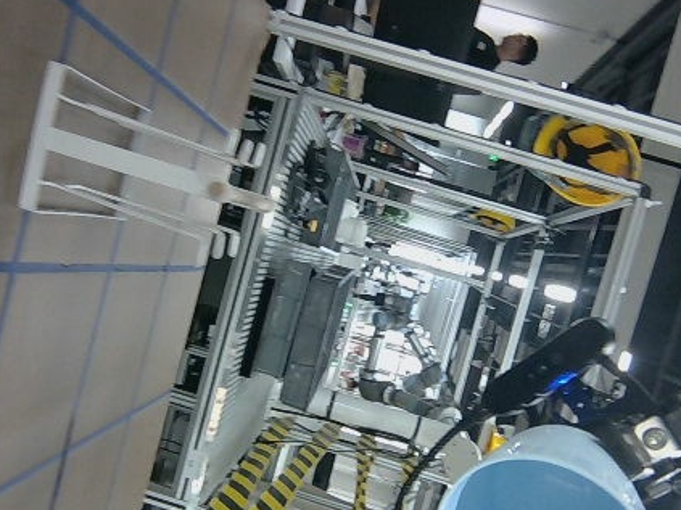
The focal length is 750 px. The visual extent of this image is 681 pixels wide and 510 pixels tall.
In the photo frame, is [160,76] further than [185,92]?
No

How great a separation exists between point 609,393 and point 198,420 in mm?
1645

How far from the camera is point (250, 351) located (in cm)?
210.8

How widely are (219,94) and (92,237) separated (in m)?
0.43

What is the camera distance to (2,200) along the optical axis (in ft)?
2.08

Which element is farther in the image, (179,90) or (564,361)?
(179,90)

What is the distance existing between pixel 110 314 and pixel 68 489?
24.6cm

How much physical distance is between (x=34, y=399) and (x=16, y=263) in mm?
194

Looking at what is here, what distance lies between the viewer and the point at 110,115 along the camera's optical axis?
0.72 meters

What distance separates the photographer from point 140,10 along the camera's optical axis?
80.1cm

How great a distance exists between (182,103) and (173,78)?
0.07 metres

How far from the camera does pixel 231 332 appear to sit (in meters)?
1.93

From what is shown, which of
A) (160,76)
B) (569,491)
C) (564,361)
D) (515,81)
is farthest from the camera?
(515,81)

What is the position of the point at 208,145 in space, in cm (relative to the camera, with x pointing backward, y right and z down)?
(-118.8, -20.7, -17.1)

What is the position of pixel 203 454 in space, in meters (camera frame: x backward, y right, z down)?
(-1.961, -0.365, 0.533)

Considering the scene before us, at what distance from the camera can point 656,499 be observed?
38.7 cm

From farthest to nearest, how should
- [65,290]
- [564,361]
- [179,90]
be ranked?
[179,90] > [65,290] > [564,361]

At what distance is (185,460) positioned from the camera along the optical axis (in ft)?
6.40

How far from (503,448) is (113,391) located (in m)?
0.82

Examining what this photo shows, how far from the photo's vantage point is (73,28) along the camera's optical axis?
2.207 feet

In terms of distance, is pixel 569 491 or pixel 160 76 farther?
pixel 160 76

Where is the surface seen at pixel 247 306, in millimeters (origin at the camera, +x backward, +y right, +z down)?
(-1974, -247, 137)

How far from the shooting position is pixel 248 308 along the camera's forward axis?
199.1cm
